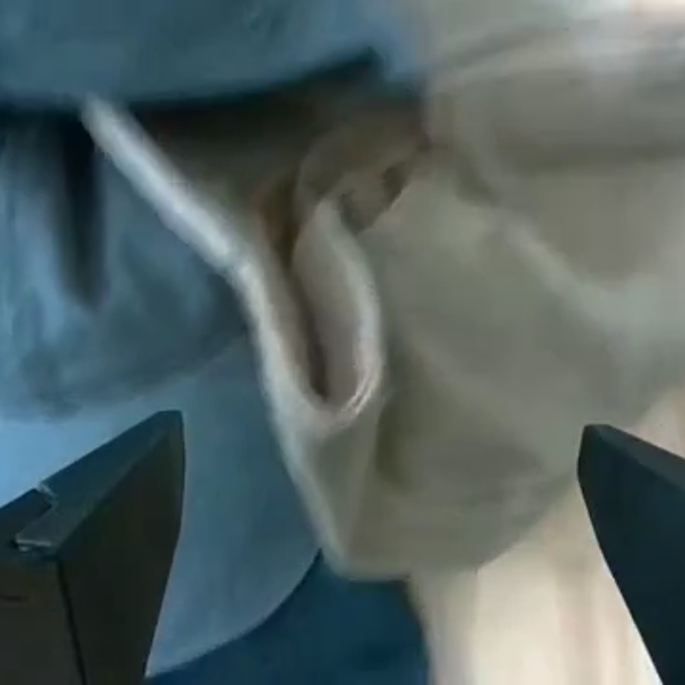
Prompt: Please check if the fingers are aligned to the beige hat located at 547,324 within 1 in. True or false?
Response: false

